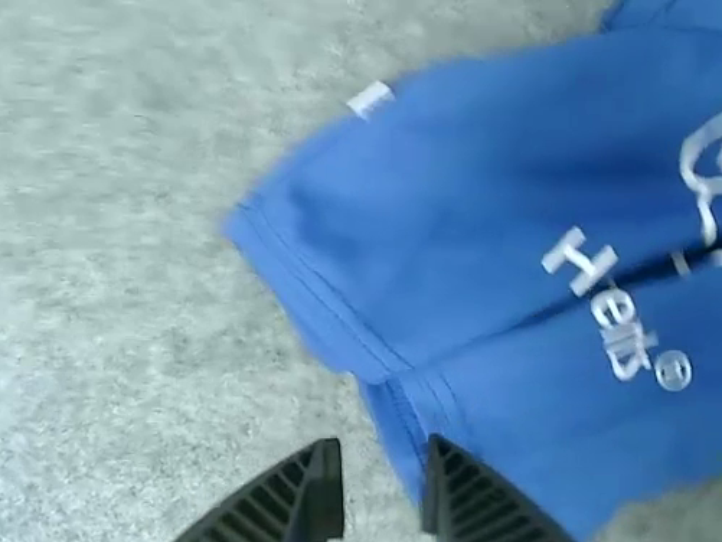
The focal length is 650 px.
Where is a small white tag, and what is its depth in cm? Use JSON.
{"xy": [369, 97], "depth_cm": 21.5}
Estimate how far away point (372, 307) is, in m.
0.216
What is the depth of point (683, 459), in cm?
23.2
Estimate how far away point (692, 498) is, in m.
0.245
